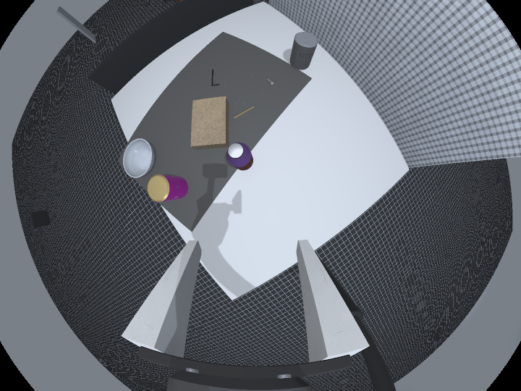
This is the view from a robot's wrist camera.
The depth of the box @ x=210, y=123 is 45cm.
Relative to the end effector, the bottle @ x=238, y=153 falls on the left.
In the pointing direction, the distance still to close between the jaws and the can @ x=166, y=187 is 26cm.
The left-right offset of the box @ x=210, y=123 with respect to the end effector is 12cm left.
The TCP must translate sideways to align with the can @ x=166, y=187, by 21cm left.
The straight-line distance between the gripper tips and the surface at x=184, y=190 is 42cm.
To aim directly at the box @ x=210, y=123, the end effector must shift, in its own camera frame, up.
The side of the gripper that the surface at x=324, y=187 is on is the right.
